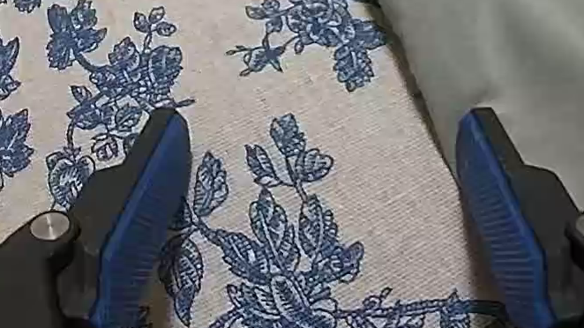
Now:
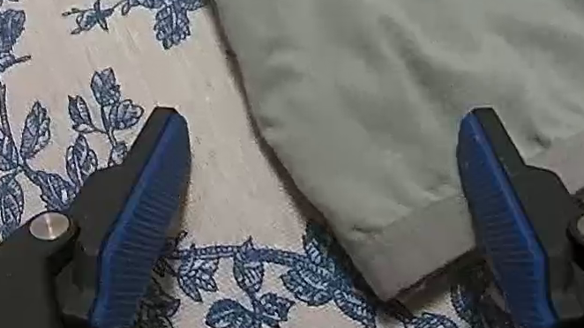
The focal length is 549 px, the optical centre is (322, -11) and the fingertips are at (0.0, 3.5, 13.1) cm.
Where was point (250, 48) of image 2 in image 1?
[450, 92]
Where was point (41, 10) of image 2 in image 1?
[199, 47]
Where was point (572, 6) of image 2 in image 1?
out of view
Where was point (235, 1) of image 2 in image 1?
[429, 39]
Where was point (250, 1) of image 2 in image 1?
[446, 39]
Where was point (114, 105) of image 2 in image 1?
[299, 155]
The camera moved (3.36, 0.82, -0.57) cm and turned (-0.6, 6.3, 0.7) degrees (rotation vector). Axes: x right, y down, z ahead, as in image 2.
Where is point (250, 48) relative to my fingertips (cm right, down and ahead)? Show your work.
Same point in image 1: (450, 92)
Lens distortion: small
Without the rotation = (450, 92) rotated by (0.6, -6.3, -0.7) degrees = (389, 83)
Disparity in x = 389 - 250 = 139 px
Pixels from centre = 389 - 322 = 67 px
Depth = (focal length × move right - pixels from centre × move ahead) / disparity = (549 × 3.36 - 67 × (-0.57)) / 139 = (1844.64 - (-38.19)) / 139 = 1882.83 / 139 = 13.5 cm
Right of the camera = (x - centre x) × depth / focal length = (250 - 322) × 13.5 / 549 = -1.8 cm
Down from the camera = (y - centre y) × depth / focal length = (48 - (-11)) × 13.5 / 549 = 1.5 cm
Offset = (right, down, depth) - fingertips = (-1.8, 1.5, 13.5) - (0.0, 3.5, 13.1) = (-1.8, -2.0, 0.4) cm
Would the fingertips close on that exact spot? no
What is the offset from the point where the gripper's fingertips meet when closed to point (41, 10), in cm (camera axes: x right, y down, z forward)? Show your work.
Same point in image 1: (199, 47)
Lens distortion: too large to triangulate
Estimated depth ≈ 14.3 cm
Right of the camera ≈ -8.1 cm
Down from the camera ≈ 0.6 cm
Offset = (right, down, depth) - fingertips = (-8.1, 0.6, 14.3) - (0.0, 3.5, 13.1) = (-8.1, -2.9, 1.2) cm
Would the fingertips close on that exact spot? no
